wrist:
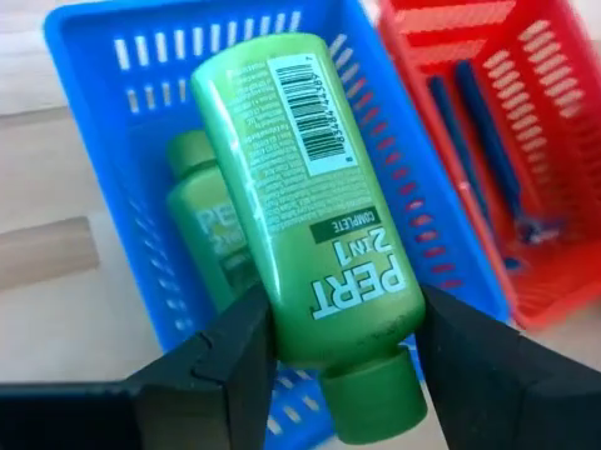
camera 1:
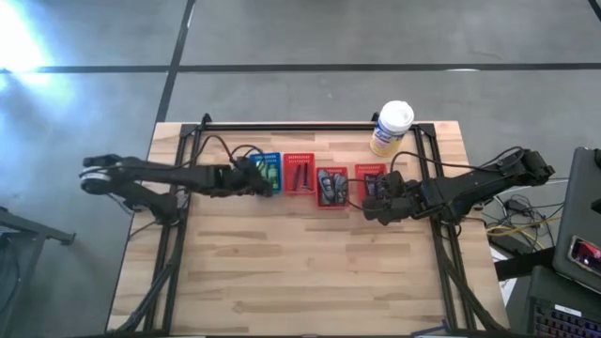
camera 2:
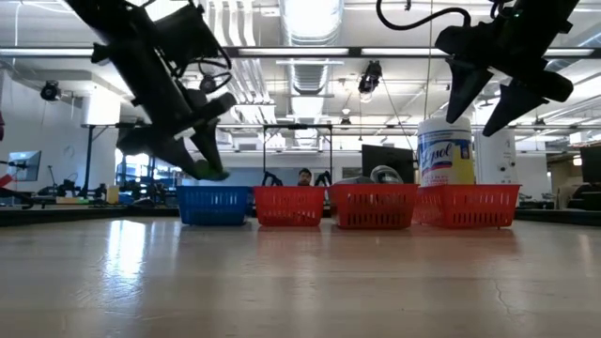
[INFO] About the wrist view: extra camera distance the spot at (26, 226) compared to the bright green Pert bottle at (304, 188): 7.4 cm
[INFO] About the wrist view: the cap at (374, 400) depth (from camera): 8.1 cm
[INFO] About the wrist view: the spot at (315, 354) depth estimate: 8.3 cm
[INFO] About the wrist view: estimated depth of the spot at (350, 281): 8.5 cm
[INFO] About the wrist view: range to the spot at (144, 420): 3.6 cm
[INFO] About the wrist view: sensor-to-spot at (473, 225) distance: 15.5 cm
